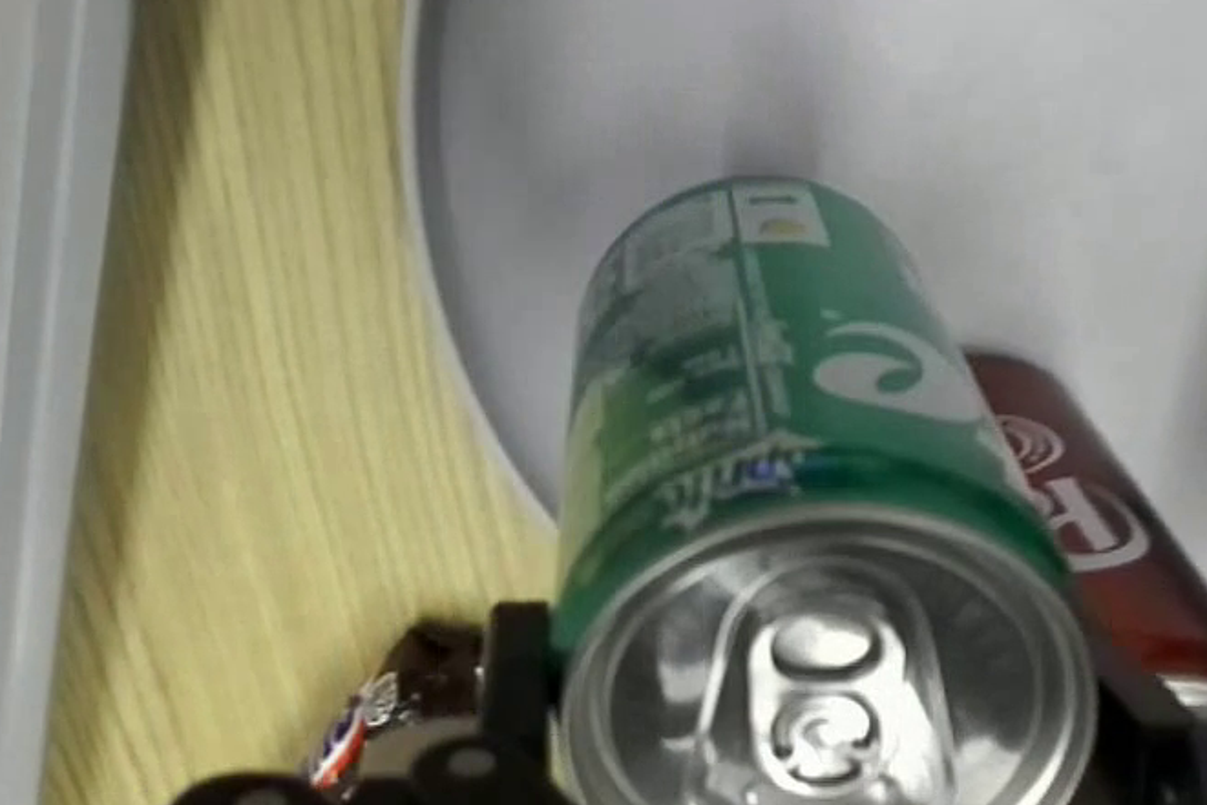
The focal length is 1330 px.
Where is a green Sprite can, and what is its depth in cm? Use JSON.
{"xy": [802, 342], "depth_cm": 15.8}
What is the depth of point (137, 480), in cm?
28.8
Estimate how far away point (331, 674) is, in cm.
31.4
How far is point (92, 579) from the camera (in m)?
0.301
